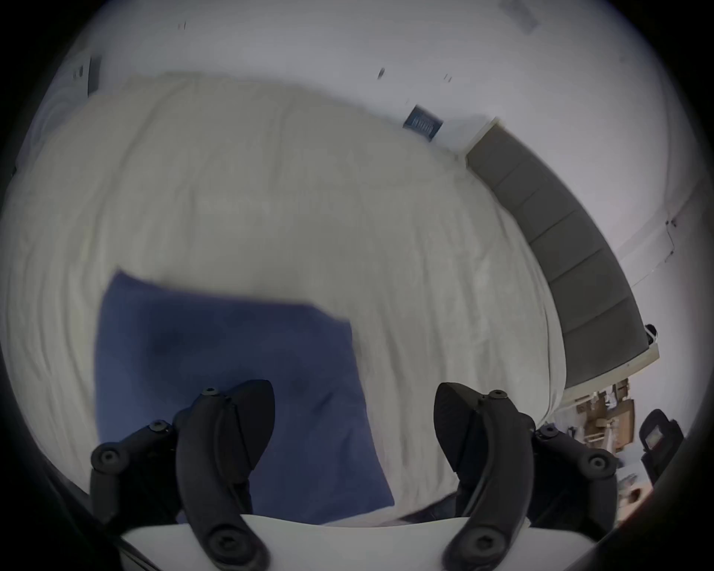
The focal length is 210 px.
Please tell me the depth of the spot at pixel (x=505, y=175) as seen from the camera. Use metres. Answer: 0.658
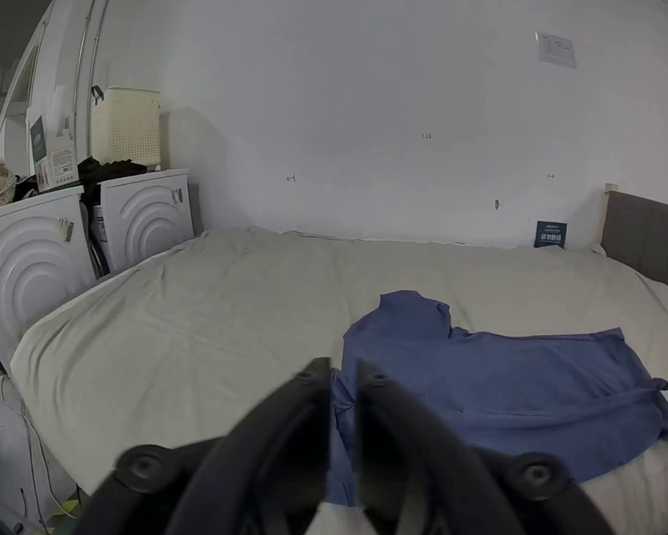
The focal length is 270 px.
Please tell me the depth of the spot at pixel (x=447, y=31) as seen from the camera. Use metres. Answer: 0.790
